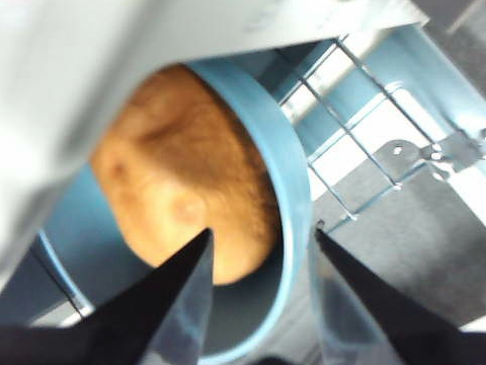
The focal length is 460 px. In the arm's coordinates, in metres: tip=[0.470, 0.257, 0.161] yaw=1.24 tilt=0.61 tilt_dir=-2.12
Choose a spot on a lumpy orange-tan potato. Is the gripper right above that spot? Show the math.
Lumpy orange-tan potato: at (178, 166)
Spot straight below the gripper: (275, 232)
Error right in the picture ≈ -0.036 m
Error up in the picture ≈ 0.015 m
Picture right, in the arm's axes = (cos(yaw), sin(yaw)) = (cos(1.24), sin(1.24)) = (0.325, 0.946)
Picture up, in the arm's axes = (-sin(yaw), cos(yaw)) = (-0.946, 0.325)
Move = error right * picture right + error up * picture up = -0.036 * (0.325, 0.946) + 0.015 * (-0.946, 0.325) = (-0.026, -0.029) m
Goal = tip + move = (0.470, 0.257) + (-0.026, -0.029) = (0.444, 0.228) m
Distance to move = sqrt((-0.026)^2 + (-0.029)^2) = 0.039 m
Lined up (within 0.02 m)? 0.039 >= 0.02, so no
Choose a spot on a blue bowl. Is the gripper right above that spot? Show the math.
Blue bowl: at (92, 259)
Spot straight below the gripper: (275, 232)
Error right in the picture ≈ -0.093 m
Error up in the picture ≈ -0.037 m
Picture right, in the arm's axes = (cos(yaw), sin(yaw)) = (cos(1.24), sin(1.24)) = (0.325, 0.946)
Picture up, in the arm's axes = (-sin(yaw), cos(yaw)) = (-0.946, 0.325)
Move = error right * picture right + error up * picture up = -0.093 * (0.325, 0.946) + (-0.037) * (-0.946, 0.325) = (0.005, -0.100) m
Goal = tip + move = (0.470, 0.257) + (0.005, -0.100) = (0.475, 0.157) m
Distance to move = sqrt(0.005^2 + (-0.100)^2) = 0.100 m
Lined up (within 0.02 m)? 0.100 >= 0.02, so no
